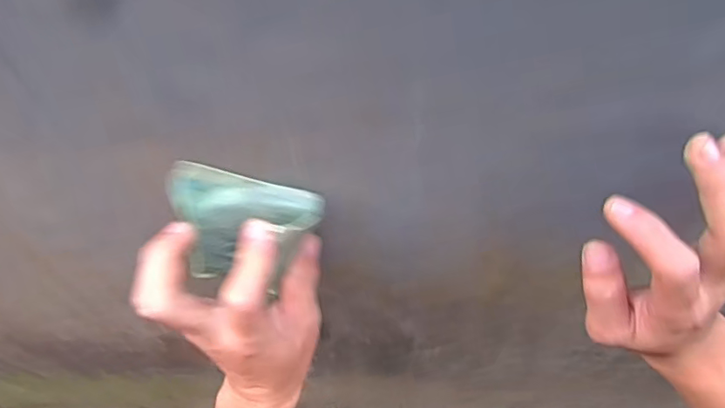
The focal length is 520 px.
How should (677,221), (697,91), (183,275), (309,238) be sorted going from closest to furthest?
(677,221), (183,275), (309,238), (697,91)

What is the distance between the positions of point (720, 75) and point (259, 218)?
1.490ft

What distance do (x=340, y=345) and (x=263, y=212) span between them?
0.307 meters

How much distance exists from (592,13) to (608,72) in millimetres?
65

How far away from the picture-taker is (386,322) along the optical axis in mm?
492

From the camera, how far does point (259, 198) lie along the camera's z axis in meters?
0.294

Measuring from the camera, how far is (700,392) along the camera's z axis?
328mm

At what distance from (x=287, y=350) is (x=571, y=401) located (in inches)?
28.16

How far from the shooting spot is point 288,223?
0.982ft

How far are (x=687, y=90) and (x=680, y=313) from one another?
0.343 m

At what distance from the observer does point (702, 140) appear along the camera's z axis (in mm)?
229

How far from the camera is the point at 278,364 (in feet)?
1.132

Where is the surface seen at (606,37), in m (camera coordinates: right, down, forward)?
(0.262, -0.176, 0.562)

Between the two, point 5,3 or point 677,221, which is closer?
point 677,221

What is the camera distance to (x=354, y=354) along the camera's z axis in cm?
58.7

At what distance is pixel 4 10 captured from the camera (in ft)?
1.123

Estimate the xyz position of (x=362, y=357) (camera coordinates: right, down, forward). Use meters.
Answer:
(0.000, 0.180, 0.599)

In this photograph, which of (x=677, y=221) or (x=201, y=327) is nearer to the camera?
(x=677, y=221)

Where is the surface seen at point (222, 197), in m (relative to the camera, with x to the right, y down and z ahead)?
(-0.076, -0.003, 0.295)

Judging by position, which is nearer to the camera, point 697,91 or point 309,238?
point 309,238

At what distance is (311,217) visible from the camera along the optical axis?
0.983 ft

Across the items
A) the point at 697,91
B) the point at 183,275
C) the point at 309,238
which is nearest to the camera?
the point at 183,275

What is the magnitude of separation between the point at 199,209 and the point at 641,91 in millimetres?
483
